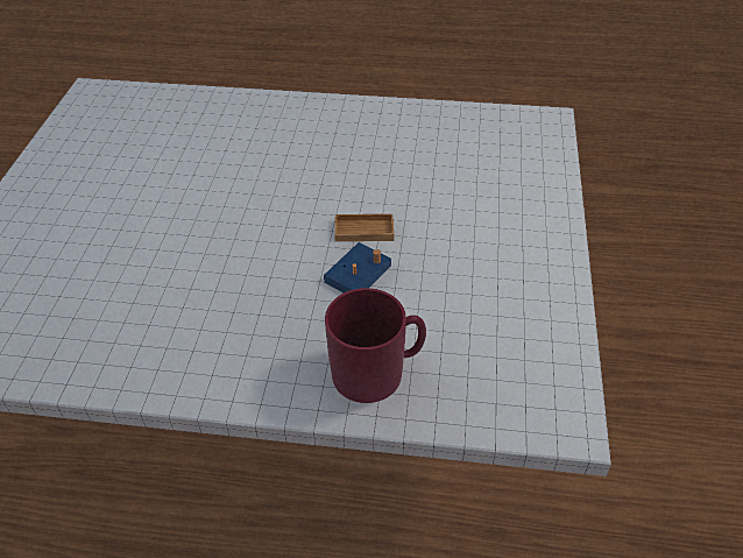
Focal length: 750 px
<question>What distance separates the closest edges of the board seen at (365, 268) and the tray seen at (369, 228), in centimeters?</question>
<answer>1.8 cm.</answer>
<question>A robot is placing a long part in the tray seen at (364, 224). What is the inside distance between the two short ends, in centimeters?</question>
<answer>8.0 cm.</answer>
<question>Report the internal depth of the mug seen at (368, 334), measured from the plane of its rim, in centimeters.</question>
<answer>10.1 cm.</answer>
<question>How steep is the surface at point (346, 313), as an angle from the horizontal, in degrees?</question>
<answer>89 deg.</answer>
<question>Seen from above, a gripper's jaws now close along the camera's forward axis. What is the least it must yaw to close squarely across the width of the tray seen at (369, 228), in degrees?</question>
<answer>1 deg.</answer>
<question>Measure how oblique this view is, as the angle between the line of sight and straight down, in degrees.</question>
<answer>44 deg.</answer>
